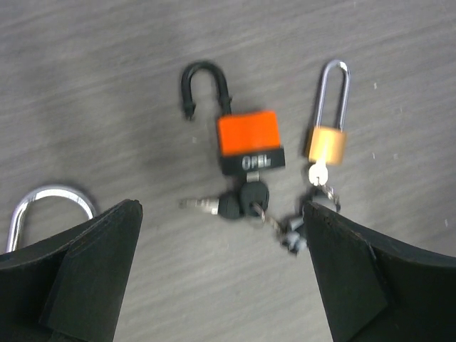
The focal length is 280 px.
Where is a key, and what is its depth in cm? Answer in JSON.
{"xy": [254, 192], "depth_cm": 20.7}
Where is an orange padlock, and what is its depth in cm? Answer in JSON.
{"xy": [249, 138], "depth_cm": 19.6}
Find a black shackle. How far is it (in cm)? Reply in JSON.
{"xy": [189, 106], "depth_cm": 19.9}
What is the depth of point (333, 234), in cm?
11.0
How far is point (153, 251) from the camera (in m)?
0.22
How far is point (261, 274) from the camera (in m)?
0.24
